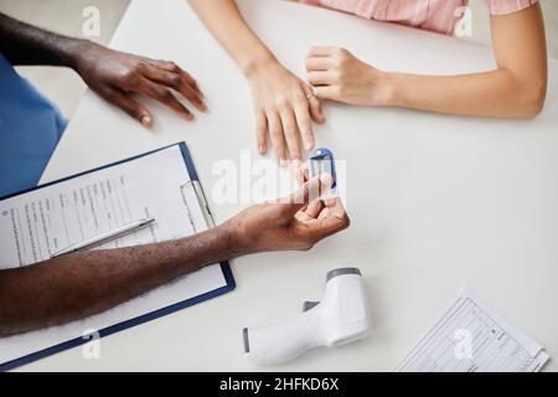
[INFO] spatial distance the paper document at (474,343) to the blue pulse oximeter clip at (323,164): 30.8 cm
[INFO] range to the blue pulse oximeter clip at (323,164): 104.1 cm
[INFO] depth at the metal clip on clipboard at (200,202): 104.8 cm
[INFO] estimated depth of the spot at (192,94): 110.5 cm
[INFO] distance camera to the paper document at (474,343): 97.7 cm
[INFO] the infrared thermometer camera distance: 96.3 cm
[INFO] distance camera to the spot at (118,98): 110.1 cm
